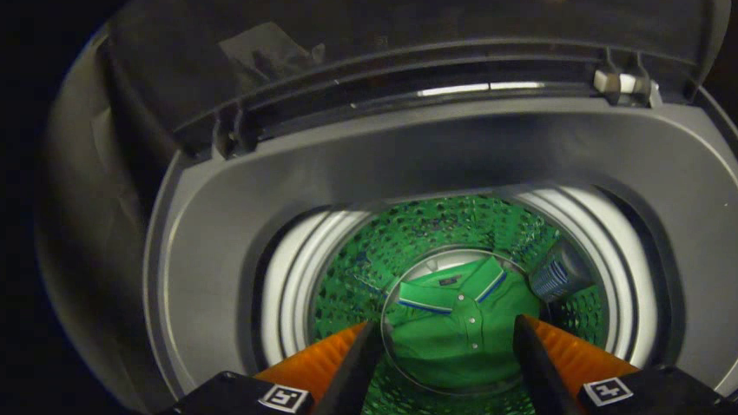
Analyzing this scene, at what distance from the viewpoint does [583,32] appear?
0.255 feet

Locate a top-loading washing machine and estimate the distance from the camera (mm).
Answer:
(688,214), 74 mm

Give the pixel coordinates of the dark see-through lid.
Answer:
(402, 23)

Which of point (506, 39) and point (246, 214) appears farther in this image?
point (246, 214)

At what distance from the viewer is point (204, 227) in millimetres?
153

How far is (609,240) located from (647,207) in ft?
0.13

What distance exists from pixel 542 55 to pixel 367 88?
0.279 feet

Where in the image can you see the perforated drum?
(419, 235)

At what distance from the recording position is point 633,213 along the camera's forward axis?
4.57 inches

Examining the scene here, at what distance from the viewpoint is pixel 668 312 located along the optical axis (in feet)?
0.26

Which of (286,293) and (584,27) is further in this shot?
(286,293)

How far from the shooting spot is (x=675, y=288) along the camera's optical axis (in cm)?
7.8

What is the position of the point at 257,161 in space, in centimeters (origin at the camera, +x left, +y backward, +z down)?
(5.9, -13.9, -2.7)

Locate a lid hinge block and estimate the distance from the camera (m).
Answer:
(621,85), 0.081 m

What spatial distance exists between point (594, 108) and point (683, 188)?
0.07 metres

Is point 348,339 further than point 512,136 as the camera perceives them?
Yes

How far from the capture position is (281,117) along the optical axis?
0.14 meters

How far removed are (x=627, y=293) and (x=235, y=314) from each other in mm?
246

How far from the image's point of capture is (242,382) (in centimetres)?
7.5

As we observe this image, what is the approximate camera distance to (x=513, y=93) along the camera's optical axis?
0.11 m

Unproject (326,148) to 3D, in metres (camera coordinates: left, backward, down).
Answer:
(0.020, -0.128, -0.031)

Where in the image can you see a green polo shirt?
[458, 322]
